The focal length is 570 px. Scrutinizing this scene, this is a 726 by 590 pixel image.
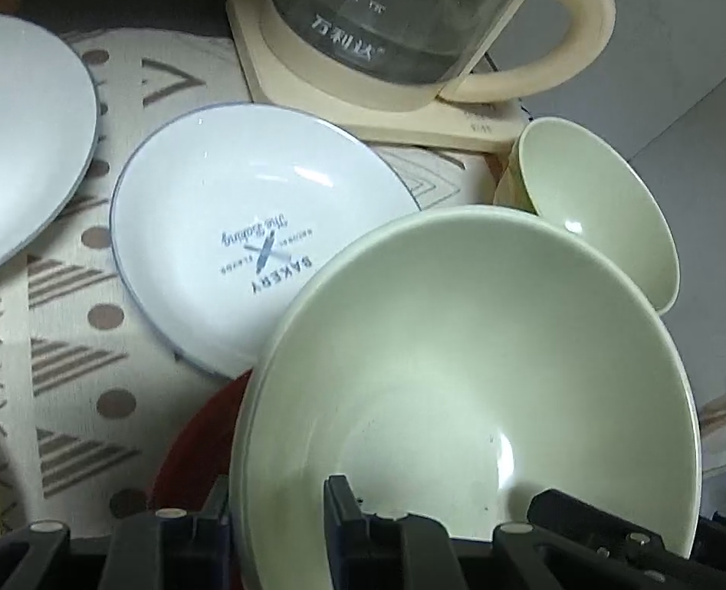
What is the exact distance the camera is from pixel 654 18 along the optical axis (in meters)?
0.61

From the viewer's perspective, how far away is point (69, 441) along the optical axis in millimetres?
219

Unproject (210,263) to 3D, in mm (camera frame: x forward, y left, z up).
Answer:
(287, 78, 17)

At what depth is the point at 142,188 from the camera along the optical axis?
0.27 metres

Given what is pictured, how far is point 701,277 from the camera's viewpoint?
0.87m

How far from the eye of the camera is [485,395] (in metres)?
0.21

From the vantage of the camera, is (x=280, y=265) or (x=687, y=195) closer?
(x=280, y=265)

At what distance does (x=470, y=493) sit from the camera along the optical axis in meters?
0.20

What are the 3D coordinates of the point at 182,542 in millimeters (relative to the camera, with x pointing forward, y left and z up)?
(94, 33, -45)

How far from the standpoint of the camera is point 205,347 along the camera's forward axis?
258mm

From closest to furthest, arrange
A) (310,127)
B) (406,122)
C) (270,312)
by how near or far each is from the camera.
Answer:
(270,312) → (310,127) → (406,122)

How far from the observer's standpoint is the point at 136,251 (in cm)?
25.2

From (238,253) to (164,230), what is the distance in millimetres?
41

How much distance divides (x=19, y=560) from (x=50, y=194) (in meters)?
0.21

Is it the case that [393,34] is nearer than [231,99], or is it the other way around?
[393,34]

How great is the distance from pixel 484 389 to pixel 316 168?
17.9cm

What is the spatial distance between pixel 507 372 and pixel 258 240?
160mm
